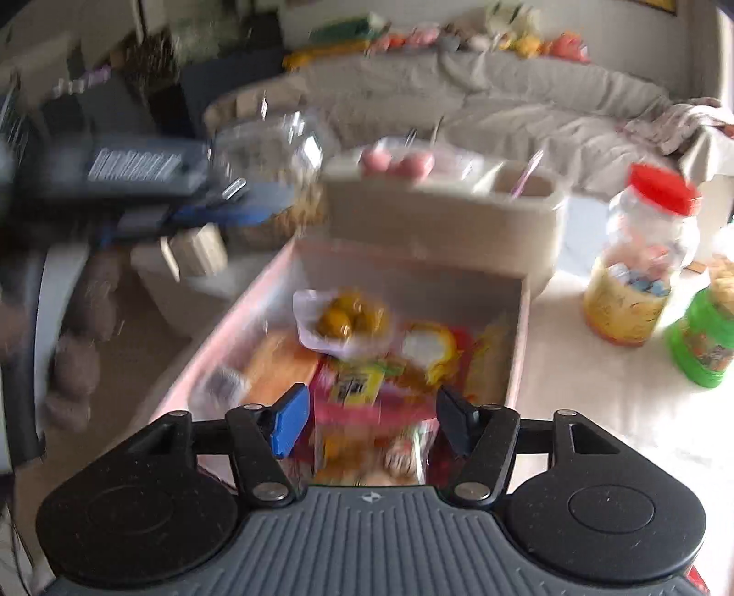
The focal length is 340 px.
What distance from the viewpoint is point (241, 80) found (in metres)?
1.73

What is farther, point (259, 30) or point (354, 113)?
point (259, 30)

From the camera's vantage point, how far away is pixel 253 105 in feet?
5.33

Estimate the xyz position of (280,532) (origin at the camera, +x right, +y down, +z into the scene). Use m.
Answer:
(-0.015, 0.036, 0.044)

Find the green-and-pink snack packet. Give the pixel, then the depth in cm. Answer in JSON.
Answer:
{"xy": [348, 403], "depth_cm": 20.3}

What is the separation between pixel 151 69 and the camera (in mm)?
1379

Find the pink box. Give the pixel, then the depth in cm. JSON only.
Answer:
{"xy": [519, 339], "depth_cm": 19.2}

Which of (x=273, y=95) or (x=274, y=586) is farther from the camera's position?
(x=273, y=95)

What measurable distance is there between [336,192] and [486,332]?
0.19 meters

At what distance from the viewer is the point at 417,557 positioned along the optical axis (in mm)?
40

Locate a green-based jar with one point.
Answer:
[702,339]

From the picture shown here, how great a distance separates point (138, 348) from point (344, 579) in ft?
4.75

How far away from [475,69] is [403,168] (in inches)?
68.70

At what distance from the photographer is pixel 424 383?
0.22 meters

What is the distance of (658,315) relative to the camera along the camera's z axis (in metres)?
0.23

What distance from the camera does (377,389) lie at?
0.21 meters

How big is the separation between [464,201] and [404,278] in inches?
3.08

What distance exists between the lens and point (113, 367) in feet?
3.54

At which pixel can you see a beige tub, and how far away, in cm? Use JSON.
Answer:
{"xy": [441, 220], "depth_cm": 26.9}

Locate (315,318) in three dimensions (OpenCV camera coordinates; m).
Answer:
(-0.043, 0.007, 0.253)

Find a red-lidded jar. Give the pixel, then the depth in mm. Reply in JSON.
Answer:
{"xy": [642, 257], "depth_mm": 209}
